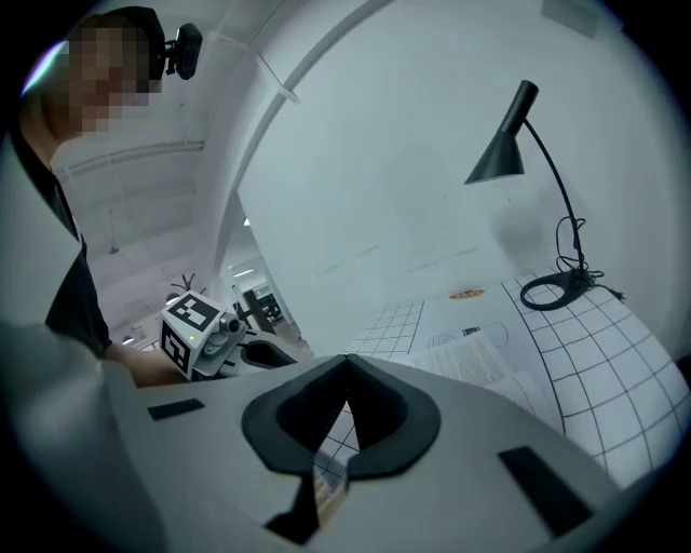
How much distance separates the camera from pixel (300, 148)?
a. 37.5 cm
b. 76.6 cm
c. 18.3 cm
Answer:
b
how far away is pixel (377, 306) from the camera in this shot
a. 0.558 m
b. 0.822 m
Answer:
b
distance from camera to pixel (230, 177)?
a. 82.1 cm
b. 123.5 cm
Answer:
b
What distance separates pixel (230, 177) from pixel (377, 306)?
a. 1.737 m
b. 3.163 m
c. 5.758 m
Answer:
a
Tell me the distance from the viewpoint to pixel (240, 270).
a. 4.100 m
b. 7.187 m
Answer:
a
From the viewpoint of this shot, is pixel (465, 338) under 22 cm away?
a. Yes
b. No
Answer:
b
